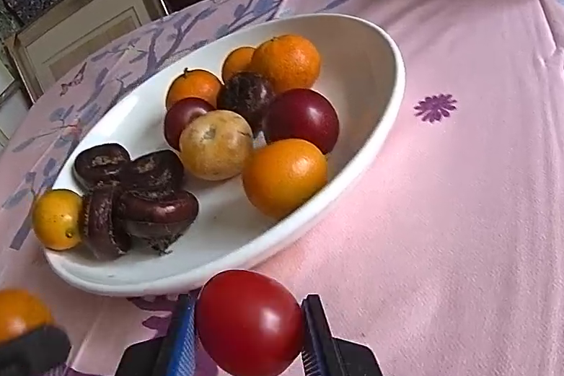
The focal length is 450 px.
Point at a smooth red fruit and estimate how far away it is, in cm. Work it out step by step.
Pixel: (250, 323)
Endpoints: (207, 282), (289, 365)
Span in the image = √((289 − 207)² + (365 − 282)²) = 117 px
Real span ≈ 3.1 cm
Depth = focal length × real span ÷ span in the image = 450 × 3.1 ÷ 117 = 11.9 cm
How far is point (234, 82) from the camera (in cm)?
27.6
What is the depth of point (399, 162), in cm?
22.2
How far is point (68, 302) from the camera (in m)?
0.272
